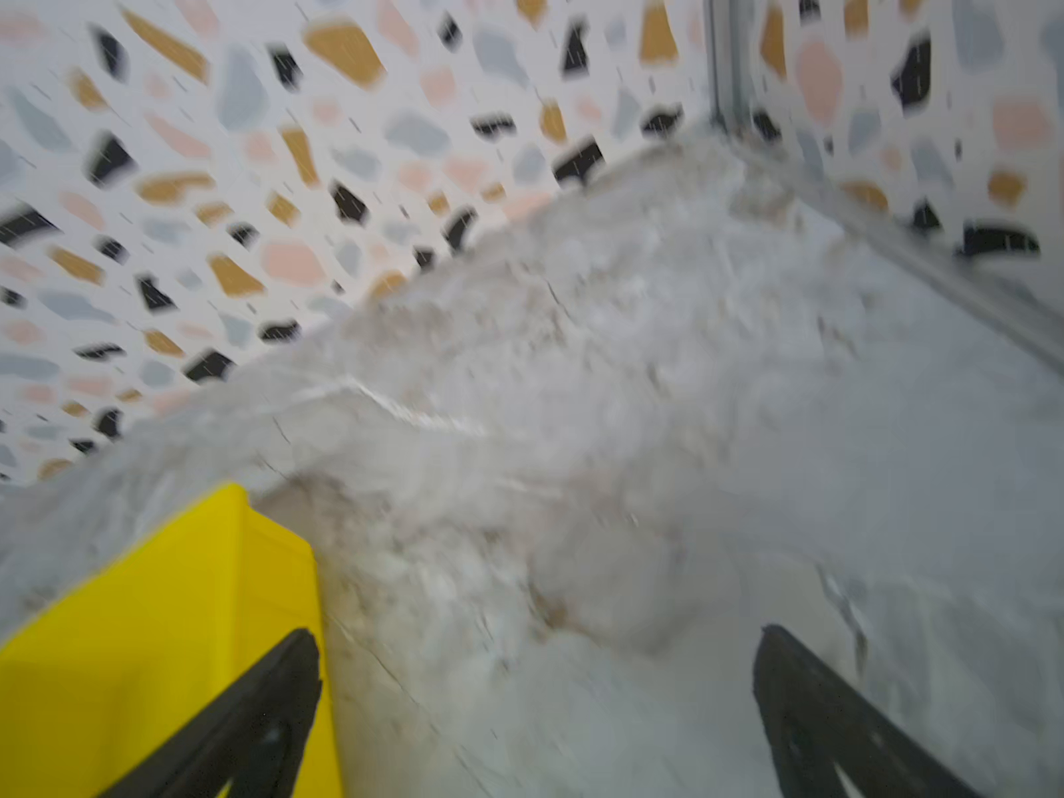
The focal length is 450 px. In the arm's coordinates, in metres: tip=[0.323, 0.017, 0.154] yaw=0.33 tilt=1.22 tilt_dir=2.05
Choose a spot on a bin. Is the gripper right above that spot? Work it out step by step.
Bin: at (137, 657)
Where the gripper would land: (656, 733)
Error right in the picture ≈ -0.341 m
Error up in the picture ≈ 0.053 m
Picture right, in the arm's axes = (cos(yaw), sin(yaw)) = (cos(0.33), sin(0.33)) = (0.946, 0.324)
Picture up, in the arm's axes = (-sin(yaw), cos(yaw)) = (-0.324, 0.946)
Move = error right * picture right + error up * picture up = -0.341 * (0.946, 0.324) + 0.053 * (-0.324, 0.946) = (-0.340, -0.060) m
New position = tip + move = (0.323, 0.017) + (-0.340, -0.060) = (-0.017, -0.043) m
Distance to move = sqrt((-0.340)^2 + (-0.060)^2) = 0.345 m
Lined up (within 0.02 m)? 0.345 >= 0.02, so no
